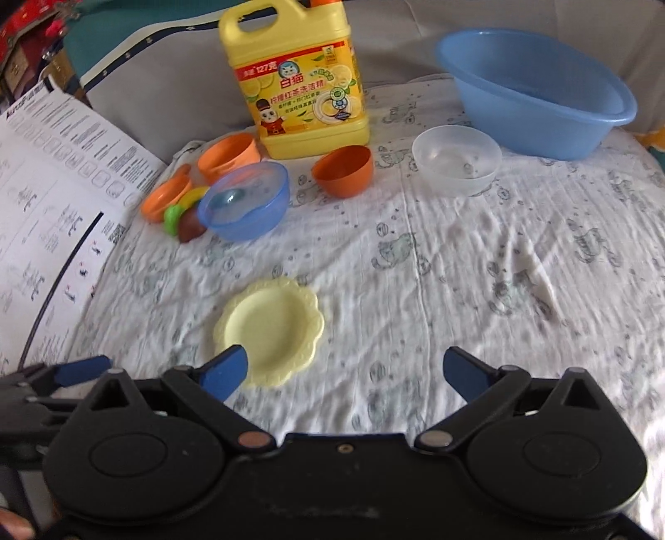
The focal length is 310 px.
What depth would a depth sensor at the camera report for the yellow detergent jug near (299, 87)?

approx. 0.311 metres

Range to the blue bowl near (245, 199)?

approx. 0.336 metres

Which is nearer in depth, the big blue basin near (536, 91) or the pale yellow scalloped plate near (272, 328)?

the pale yellow scalloped plate

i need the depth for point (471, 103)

approx. 0.305 metres

